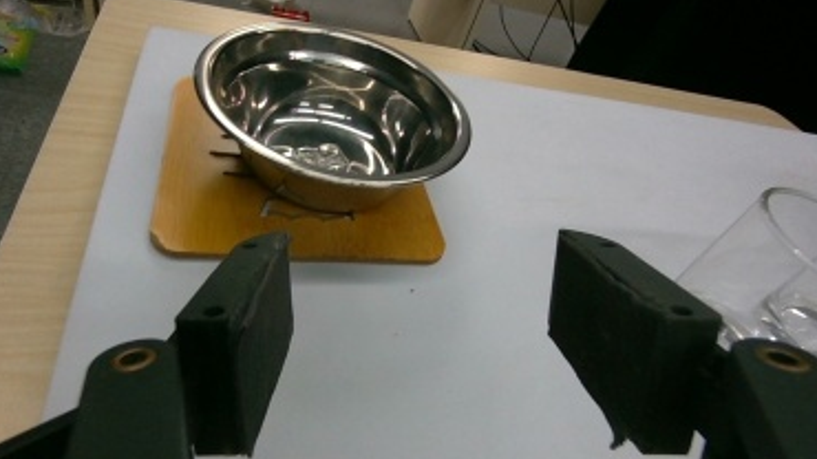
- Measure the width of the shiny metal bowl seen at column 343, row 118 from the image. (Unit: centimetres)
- approx. 12.5 cm
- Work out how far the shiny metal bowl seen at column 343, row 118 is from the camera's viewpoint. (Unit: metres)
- approx. 0.283 m
